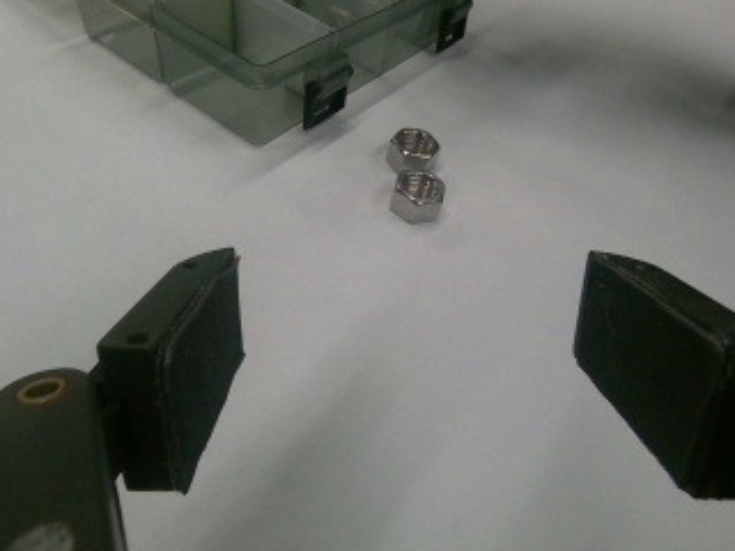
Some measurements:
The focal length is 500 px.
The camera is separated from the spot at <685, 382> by 7 cm.
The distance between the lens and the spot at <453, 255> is 20 cm.
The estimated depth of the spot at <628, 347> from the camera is 9 cm.
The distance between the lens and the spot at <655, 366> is 8 cm.
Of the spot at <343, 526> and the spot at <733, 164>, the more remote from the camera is the spot at <733, 164>.
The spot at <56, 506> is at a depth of 5 cm.
